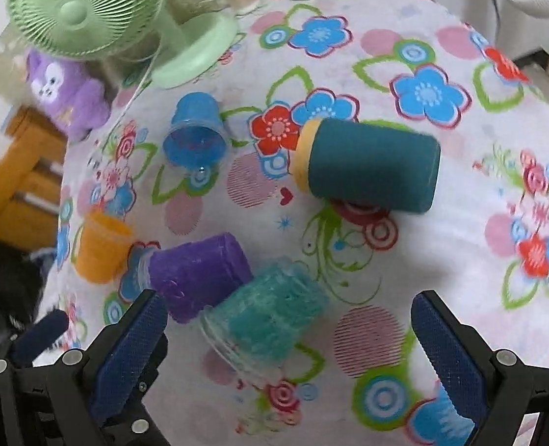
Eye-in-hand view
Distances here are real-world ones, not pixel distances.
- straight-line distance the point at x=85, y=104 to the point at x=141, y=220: 11.2 inches.
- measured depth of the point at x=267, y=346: 7.6 inches.
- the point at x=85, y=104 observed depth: 17.4 inches.
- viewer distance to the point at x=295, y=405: 8.8 inches.
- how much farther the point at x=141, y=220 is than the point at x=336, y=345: 5.2 inches.
